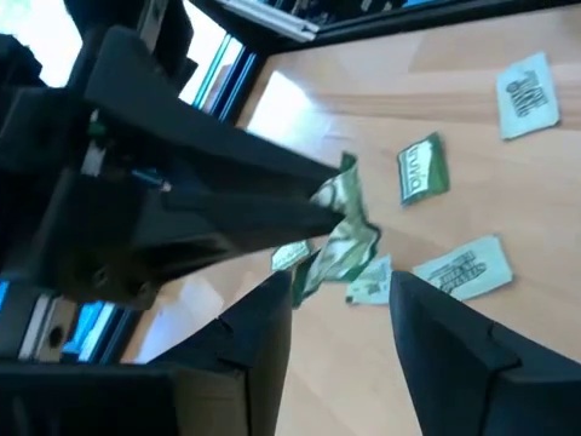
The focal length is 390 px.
How far is the surface at (153,222) from where the picture was taken in centimetres? Tell me briefly.

11.4 cm or so.

Q: distance between the surface at (354,288) and the surface at (293,110) in centimetres? Tell me briefly.

Approximately 26.8 cm.

Work out how far the surface at (286,56) is from the surface at (541,136). (Unit: centimetres) Tell me briefly.

Estimated: 40.6 cm.

Which is farther away in this picture, the surface at (17,346) or the surface at (293,110)? Tell me briefly.

The surface at (293,110) is further.

Tell me the distance from the camera to the surface at (354,288). (Unit: centimetres) Tell me briefly.

Its depth is about 30.8 cm.

Estimate the true distance between the surface at (17,346) and the surface at (361,148). (Unit: centimetres) Tell me briefly.

Roughly 31.1 cm in a straight line.

Could you estimate how far the surface at (361,148) is from the camera in centimetres? Tell me briefly.

Roughly 36.9 cm.

